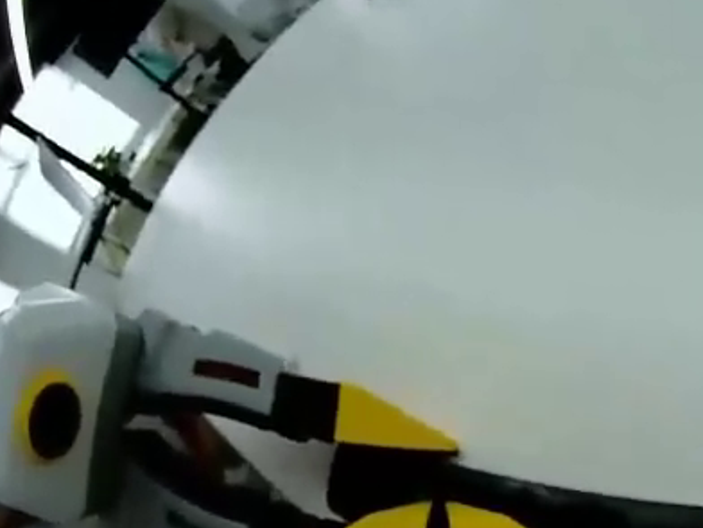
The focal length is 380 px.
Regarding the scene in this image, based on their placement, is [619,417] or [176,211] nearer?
[619,417]

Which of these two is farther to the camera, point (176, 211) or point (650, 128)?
point (176, 211)

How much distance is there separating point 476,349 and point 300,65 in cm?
56.9

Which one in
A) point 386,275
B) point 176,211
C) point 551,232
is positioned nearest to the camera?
point 551,232

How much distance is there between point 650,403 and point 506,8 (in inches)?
14.12

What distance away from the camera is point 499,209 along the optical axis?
0.592 ft

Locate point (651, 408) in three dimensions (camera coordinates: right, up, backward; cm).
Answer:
(10.4, -4.9, -9.5)

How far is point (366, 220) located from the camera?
0.800ft

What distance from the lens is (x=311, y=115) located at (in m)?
0.403

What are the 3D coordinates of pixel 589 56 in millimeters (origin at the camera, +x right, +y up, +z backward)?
(148, 149, -193)

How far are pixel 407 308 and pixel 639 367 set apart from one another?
0.371 ft

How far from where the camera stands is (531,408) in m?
0.126

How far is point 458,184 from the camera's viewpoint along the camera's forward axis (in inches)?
8.17

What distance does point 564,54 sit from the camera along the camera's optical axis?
0.207 metres

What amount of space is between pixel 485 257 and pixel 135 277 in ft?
2.151

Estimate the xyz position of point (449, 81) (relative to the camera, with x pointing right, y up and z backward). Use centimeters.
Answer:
(6.9, 14.6, -26.9)

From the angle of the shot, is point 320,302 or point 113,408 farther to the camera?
point 320,302

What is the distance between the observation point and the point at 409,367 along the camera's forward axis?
0.563 ft

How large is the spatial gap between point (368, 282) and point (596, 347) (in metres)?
0.128

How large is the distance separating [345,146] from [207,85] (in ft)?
6.611

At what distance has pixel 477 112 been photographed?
22.9 centimetres

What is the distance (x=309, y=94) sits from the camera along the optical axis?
0.449 meters

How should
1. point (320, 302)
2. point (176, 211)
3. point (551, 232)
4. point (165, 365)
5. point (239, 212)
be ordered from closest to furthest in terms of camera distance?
point (165, 365) → point (551, 232) → point (320, 302) → point (239, 212) → point (176, 211)
